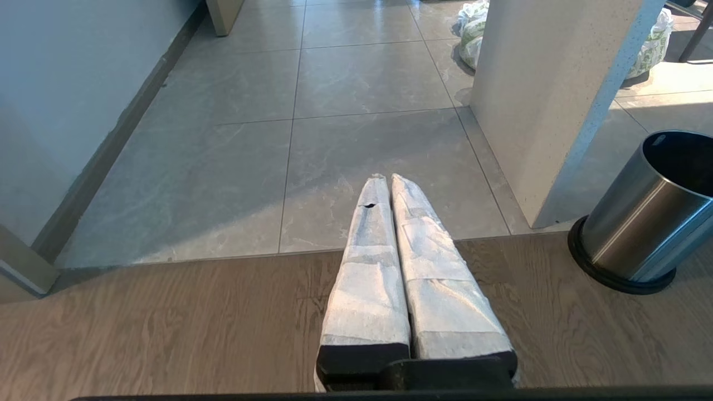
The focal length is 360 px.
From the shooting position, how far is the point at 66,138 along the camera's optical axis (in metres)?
1.036

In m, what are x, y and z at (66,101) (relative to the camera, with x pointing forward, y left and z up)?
(1.046, 0.842, 0.311)

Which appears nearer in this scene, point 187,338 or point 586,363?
point 586,363

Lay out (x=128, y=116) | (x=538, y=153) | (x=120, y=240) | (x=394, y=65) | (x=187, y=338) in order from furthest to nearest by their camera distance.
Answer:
1. (x=394, y=65)
2. (x=128, y=116)
3. (x=120, y=240)
4. (x=538, y=153)
5. (x=187, y=338)

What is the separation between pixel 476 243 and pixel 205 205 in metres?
0.771

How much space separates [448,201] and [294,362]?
59.3 centimetres

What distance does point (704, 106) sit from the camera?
1.305 metres

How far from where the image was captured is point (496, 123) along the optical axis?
3.710 feet

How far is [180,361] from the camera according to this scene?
2.490ft

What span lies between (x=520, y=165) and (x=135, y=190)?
1145 millimetres

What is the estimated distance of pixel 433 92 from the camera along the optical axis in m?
1.453

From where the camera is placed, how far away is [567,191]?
3.415 feet

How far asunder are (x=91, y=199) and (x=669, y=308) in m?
1.552

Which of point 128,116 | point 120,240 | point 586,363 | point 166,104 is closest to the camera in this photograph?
point 586,363

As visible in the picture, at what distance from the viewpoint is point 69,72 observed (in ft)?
3.505

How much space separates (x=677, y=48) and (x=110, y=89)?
2367mm

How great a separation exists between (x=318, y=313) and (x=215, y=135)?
0.817m

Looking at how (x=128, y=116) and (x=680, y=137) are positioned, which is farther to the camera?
(x=128, y=116)

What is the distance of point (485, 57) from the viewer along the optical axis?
1.170 meters

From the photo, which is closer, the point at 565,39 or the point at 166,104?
the point at 565,39

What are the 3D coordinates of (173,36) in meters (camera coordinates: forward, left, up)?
(1.755, 0.889, 0.837)

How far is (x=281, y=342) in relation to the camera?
77.9 centimetres

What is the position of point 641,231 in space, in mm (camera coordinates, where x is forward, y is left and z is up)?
(720, -576, -49)
